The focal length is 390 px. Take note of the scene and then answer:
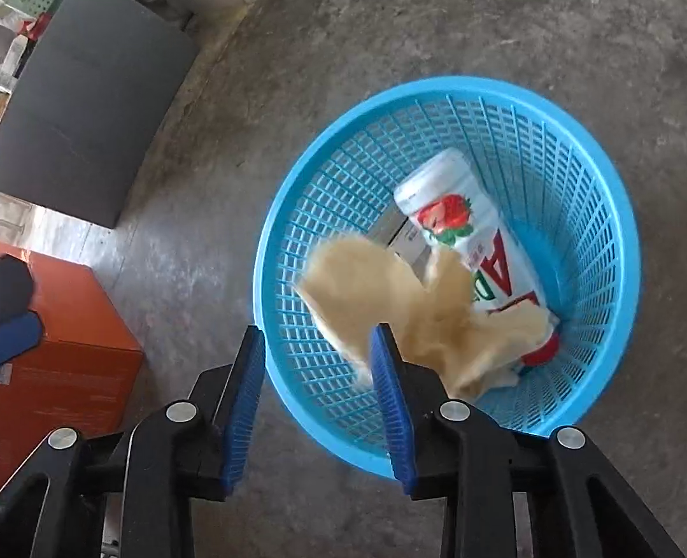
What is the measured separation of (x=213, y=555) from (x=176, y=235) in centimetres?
61.5

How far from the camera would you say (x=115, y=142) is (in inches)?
31.40

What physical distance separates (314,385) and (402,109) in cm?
21.1

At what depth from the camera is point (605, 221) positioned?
7.63 inches

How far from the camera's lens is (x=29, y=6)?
51.4 centimetres

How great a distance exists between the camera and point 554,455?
0.07m

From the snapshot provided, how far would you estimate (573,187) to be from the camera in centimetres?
22.7

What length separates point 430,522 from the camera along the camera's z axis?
390 mm

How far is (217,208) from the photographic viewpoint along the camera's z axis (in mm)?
667

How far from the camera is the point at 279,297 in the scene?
0.28m

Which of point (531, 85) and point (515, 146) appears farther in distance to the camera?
point (531, 85)

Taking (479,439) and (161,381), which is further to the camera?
(161,381)

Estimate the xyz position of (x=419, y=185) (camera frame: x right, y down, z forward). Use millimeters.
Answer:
(54, -64, 263)

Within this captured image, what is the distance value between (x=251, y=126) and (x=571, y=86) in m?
0.54

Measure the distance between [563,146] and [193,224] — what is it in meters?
0.64

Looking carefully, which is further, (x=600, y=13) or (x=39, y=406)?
(x=39, y=406)

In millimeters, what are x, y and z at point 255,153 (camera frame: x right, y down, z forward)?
(-152, -216, 644)

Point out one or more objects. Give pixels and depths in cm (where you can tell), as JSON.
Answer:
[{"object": "wad", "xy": [409, 308]}, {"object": "basket", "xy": [594, 219], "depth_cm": 21.3}, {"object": "bottle", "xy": [467, 232], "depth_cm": 26.2}]
